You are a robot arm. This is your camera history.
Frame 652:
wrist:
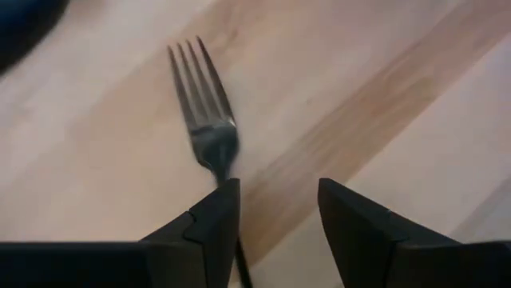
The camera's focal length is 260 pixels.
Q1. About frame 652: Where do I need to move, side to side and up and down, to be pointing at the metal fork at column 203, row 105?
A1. Left by 4.0 centimeters, up by 2.7 centimeters

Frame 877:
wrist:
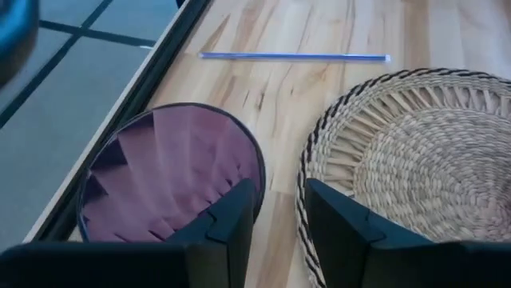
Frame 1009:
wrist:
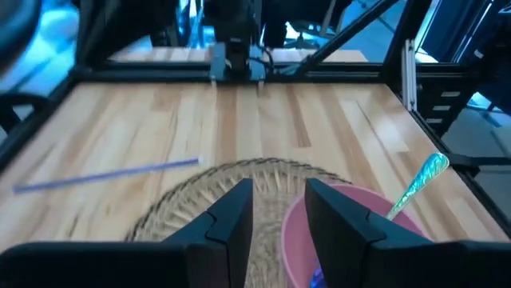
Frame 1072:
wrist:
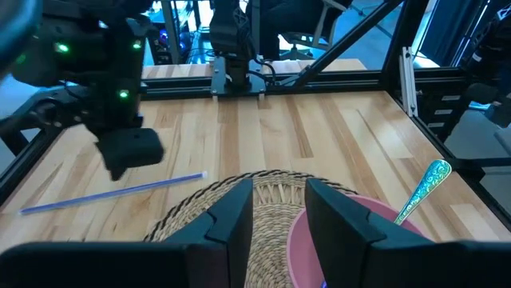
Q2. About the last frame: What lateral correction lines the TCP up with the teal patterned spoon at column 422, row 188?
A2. Right by 17.2 centimeters

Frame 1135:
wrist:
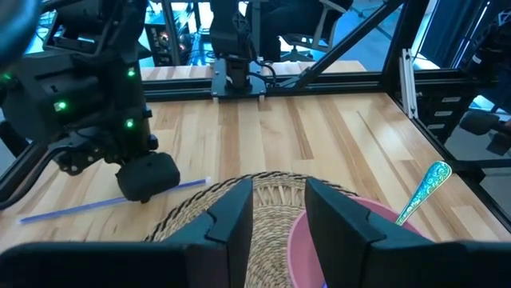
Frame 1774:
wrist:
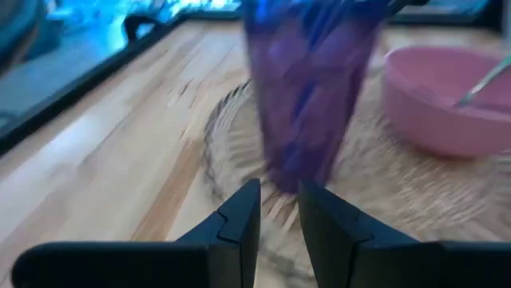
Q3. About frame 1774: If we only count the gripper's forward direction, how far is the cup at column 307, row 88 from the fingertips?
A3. 6.2 centimeters

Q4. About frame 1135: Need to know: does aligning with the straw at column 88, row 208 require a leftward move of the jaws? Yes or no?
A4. Yes

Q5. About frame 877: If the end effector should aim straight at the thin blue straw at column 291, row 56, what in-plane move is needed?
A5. Right by 4.0 centimeters, up by 5.0 centimeters

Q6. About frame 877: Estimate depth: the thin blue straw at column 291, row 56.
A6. 38.4 centimeters

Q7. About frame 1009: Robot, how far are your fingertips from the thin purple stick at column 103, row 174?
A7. 39.0 centimeters

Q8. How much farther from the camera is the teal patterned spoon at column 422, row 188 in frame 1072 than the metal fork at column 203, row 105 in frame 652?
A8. 13.7 centimeters

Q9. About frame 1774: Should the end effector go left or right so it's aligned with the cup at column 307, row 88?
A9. Right

